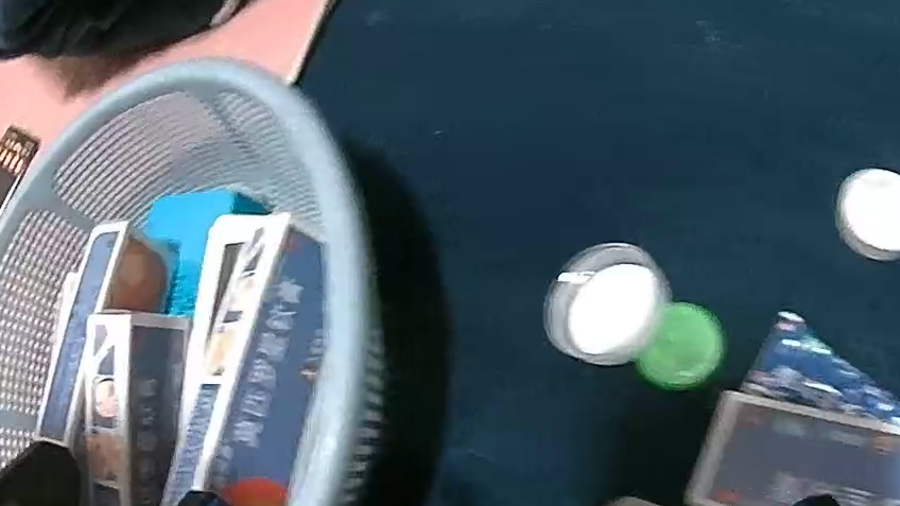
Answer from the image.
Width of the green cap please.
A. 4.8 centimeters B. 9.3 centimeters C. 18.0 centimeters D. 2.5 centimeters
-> D
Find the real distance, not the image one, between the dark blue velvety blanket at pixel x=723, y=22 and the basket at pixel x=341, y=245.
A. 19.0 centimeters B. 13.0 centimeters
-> A
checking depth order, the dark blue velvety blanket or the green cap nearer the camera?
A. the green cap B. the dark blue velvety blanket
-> A
